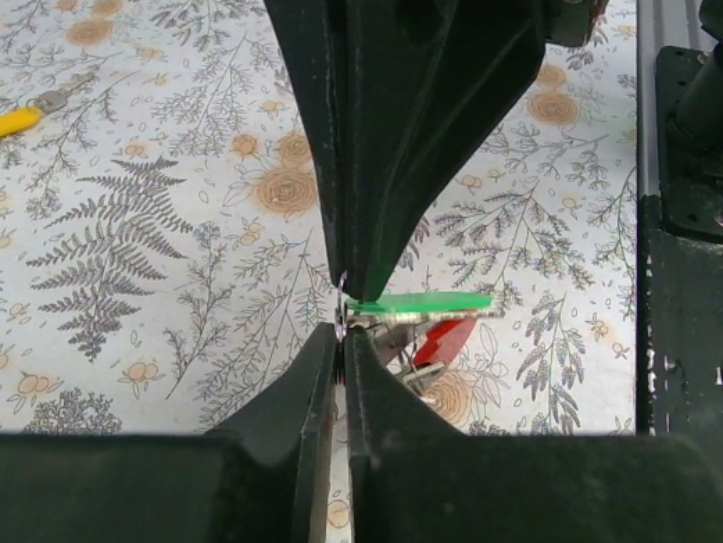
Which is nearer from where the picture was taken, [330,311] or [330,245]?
[330,245]

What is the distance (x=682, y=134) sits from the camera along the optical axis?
38.6 centimetres

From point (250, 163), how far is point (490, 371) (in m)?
0.217

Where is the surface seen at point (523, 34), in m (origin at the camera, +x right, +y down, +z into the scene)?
(0.037, -0.054, 0.122)

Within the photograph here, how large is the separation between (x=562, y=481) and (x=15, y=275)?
37.4 cm

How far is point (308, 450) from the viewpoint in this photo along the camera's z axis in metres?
0.069

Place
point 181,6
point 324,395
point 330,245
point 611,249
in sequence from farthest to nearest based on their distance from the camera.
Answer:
point 181,6 → point 611,249 → point 330,245 → point 324,395

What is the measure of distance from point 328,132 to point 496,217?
265 mm

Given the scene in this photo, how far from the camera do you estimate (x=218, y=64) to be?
0.443 m

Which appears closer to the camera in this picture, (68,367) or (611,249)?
(68,367)

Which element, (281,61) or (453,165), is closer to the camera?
(453,165)

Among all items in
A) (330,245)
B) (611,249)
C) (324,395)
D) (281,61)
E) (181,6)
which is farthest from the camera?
(181,6)

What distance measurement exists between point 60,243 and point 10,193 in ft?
0.210

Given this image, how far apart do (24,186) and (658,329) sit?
42.2 cm

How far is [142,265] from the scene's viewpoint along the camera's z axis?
0.335 m

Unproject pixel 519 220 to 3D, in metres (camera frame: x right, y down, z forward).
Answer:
(0.105, -0.034, 0.360)

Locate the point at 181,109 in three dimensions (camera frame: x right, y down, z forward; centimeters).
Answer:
(-14.0, -12.6, 41.4)

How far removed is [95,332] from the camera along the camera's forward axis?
0.310m

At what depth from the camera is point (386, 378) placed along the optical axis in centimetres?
10.4

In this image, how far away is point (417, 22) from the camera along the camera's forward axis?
0.296 ft

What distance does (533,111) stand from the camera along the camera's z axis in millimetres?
418

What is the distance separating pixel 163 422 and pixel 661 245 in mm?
320

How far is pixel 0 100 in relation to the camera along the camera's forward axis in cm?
41.6
